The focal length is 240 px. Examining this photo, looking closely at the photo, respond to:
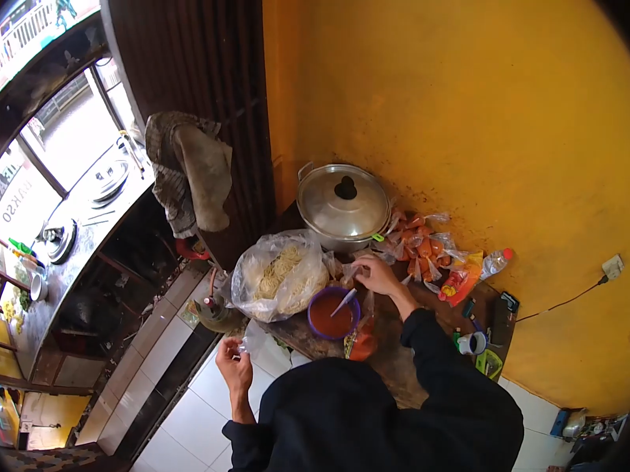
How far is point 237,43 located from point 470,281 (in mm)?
869

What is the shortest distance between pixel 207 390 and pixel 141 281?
909 millimetres

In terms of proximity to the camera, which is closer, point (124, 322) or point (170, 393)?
point (170, 393)

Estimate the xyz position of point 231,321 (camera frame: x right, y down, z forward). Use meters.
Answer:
(-0.419, 0.436, 1.125)

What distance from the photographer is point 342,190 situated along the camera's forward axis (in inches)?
24.22

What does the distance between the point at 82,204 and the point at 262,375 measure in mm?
1445

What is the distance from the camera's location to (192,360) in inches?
45.00

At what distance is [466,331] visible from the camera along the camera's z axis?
0.617m

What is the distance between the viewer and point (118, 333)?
1324 mm

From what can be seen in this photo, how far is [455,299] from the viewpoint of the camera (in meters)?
0.640

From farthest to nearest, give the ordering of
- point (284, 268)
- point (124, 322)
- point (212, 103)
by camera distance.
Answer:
point (124, 322) > point (284, 268) > point (212, 103)

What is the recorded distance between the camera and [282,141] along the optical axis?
2.644ft

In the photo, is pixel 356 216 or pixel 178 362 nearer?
pixel 356 216

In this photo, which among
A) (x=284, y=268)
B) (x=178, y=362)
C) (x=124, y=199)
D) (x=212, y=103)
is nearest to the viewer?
(x=212, y=103)

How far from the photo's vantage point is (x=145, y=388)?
1046mm

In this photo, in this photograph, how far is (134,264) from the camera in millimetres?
1340

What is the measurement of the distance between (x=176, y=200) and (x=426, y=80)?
56.7cm

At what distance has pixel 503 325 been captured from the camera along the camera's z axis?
1.994 feet

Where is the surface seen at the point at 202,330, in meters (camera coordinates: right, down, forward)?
(-0.669, 0.564, 1.260)

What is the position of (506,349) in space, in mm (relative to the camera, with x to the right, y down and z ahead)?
(668, 389, 573)

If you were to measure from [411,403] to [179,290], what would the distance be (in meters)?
1.607

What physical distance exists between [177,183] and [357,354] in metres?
0.556
